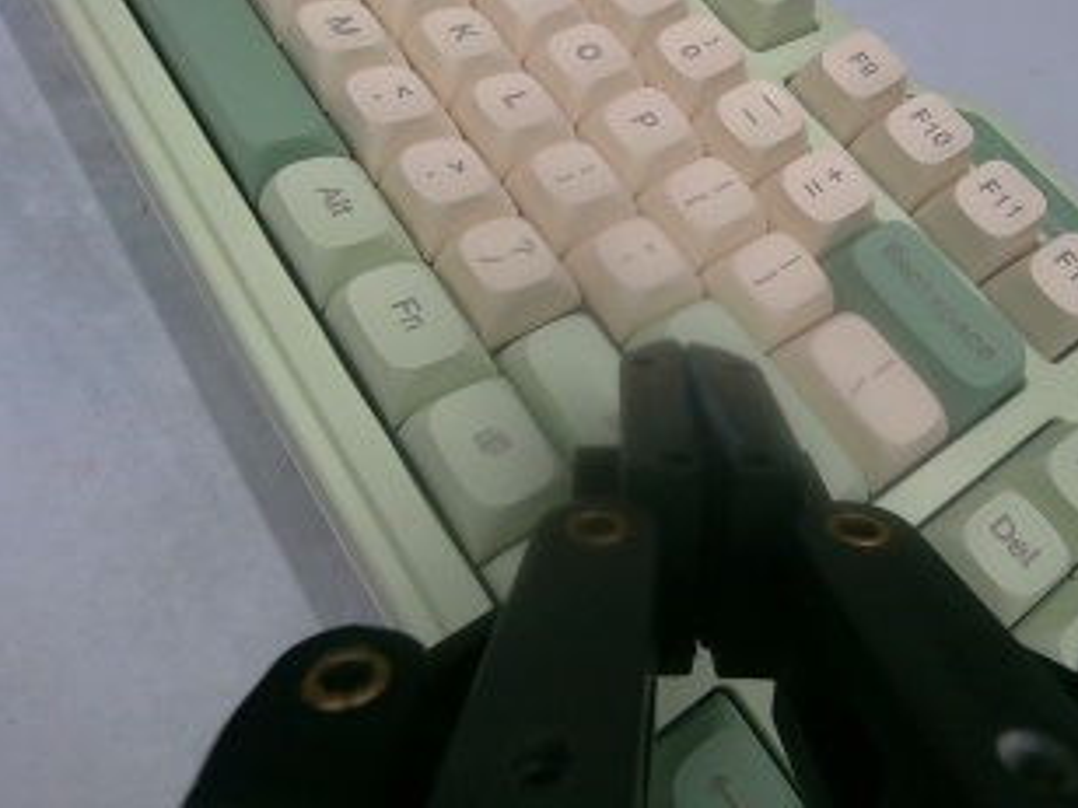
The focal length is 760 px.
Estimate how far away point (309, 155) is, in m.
0.123
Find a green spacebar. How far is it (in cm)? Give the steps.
Pixel: (239, 82)
Edge pixels: (181, 90), (267, 37)
Size in pixels = √((267 - 181)² + (90 - 37)²) = 101 px
Physical size ≈ 1.7 cm
Distance from the camera = focal length · physical size / size in pixels = 760 · 1.7 / 101 = 12.8 cm
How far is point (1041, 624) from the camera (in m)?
0.110
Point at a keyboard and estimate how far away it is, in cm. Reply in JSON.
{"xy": [502, 173], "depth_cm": 13.1}
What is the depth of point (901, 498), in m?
0.118
